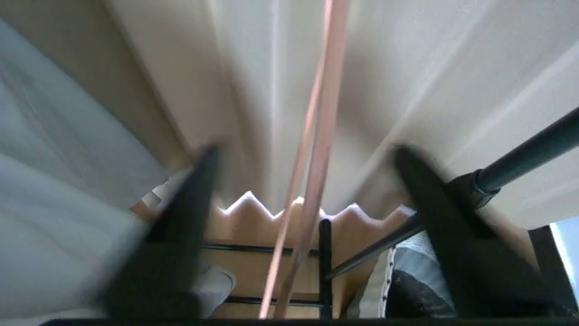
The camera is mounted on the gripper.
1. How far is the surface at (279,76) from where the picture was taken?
Roughly 21.3 inches.
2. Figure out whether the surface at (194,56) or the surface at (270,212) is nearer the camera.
The surface at (194,56).
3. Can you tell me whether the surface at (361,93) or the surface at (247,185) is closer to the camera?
The surface at (361,93).
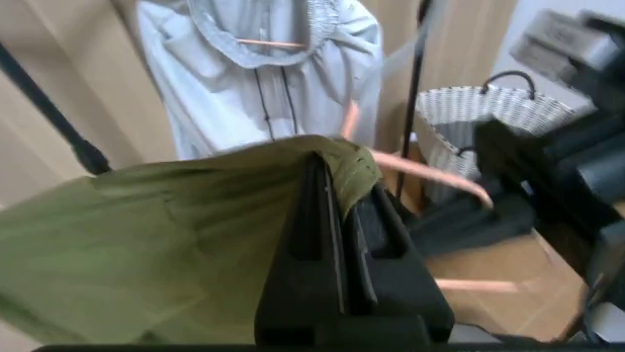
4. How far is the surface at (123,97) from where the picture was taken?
Roughly 29.9 inches.
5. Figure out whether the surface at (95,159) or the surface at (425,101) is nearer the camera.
The surface at (95,159).
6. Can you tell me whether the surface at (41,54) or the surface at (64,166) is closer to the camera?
The surface at (41,54).
